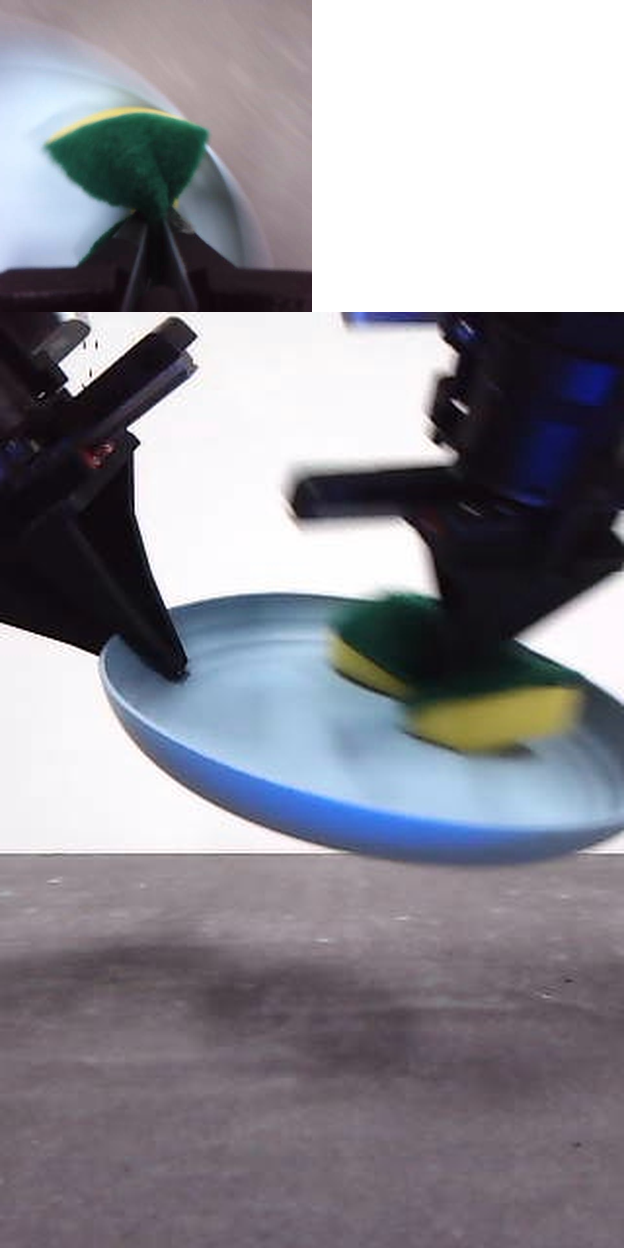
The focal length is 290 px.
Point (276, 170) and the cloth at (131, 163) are 24.3 centimeters apart.
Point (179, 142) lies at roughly 13.1 centimeters from the camera.
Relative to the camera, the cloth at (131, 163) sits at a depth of 12.1 centimeters.
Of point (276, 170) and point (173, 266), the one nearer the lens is point (173, 266).
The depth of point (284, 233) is 29.2 centimeters.
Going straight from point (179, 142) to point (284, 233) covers 21.5 centimeters.
